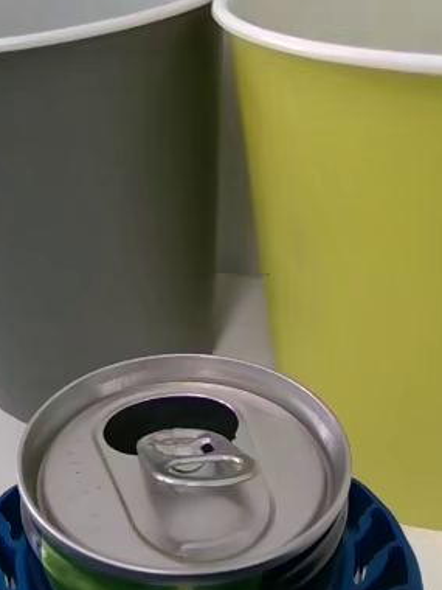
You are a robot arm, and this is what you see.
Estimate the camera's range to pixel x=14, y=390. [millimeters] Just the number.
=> 350
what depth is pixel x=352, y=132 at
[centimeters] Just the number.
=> 18.3
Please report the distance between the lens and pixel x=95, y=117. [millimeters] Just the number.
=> 238
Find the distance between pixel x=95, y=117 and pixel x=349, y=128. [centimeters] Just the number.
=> 10.6
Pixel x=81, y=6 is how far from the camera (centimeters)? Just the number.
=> 37.5
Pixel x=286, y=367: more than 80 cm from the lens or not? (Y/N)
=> N
